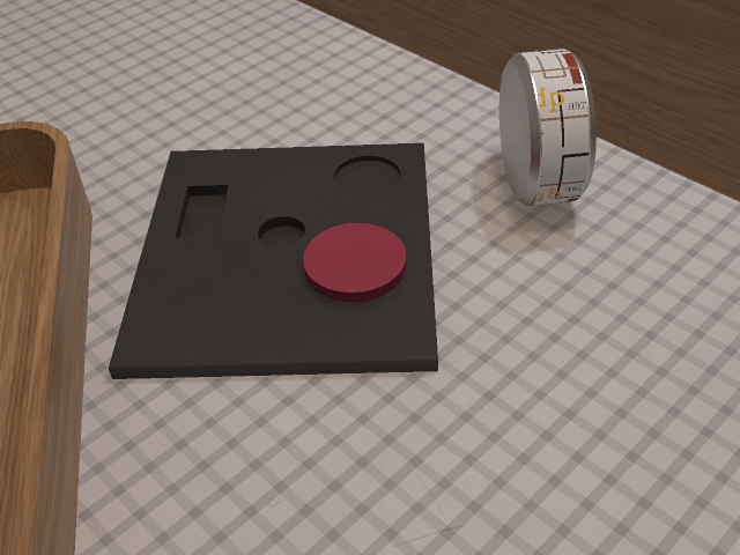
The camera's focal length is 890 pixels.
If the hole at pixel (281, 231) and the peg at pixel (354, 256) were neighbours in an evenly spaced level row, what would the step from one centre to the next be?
5.2 cm
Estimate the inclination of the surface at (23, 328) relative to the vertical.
90°
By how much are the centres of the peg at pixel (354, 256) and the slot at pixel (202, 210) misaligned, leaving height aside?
10.3 cm
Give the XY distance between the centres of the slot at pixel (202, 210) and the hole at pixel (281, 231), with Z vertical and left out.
5.2 cm
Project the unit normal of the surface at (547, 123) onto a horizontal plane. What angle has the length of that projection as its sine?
52°
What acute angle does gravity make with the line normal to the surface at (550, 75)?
15°
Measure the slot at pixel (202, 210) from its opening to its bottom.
0.7 cm
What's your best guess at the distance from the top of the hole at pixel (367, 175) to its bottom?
0.4 cm
